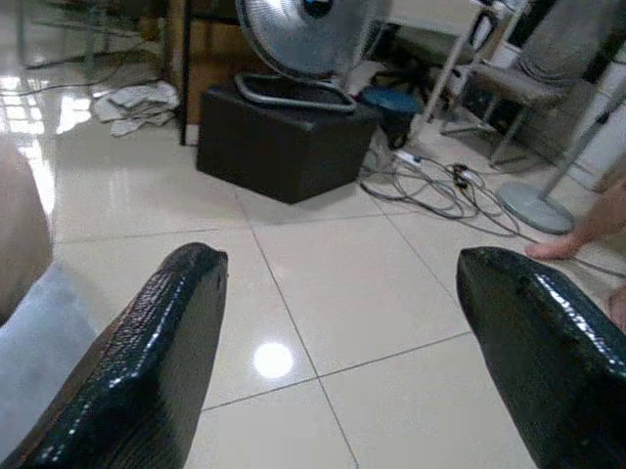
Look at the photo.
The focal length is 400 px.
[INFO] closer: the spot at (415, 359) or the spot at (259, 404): The spot at (259, 404)
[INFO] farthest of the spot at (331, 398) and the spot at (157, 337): The spot at (331, 398)
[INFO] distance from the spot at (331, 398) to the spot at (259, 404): 15.8 centimetres
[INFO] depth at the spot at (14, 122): 132.1 centimetres
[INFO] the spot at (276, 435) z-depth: 79.4 centimetres
